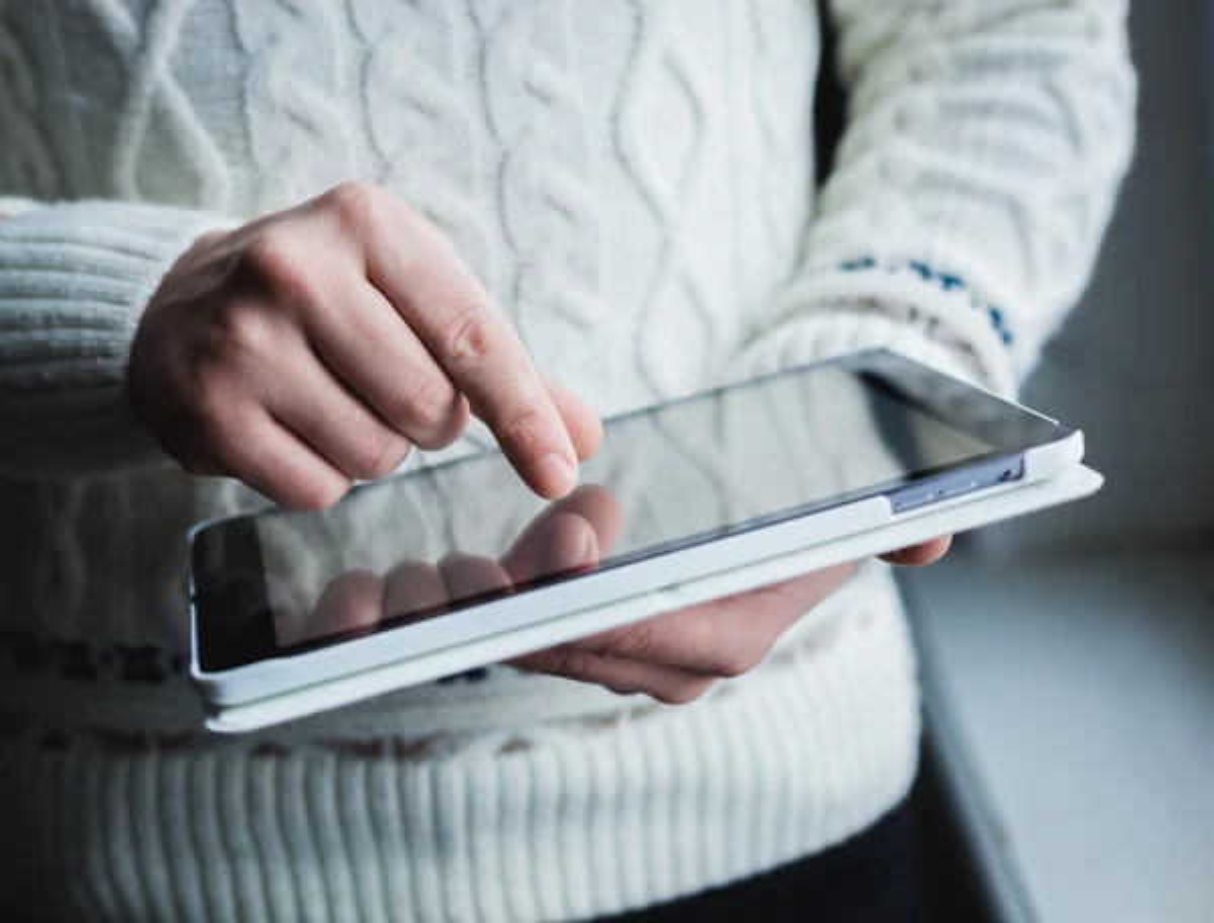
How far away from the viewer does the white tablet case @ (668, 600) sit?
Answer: 459 millimetres.
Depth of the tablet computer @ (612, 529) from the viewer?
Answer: 485 millimetres.
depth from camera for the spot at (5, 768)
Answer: 622 millimetres.
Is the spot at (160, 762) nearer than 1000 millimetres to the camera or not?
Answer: Yes.
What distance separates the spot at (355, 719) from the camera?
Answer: 597 millimetres.
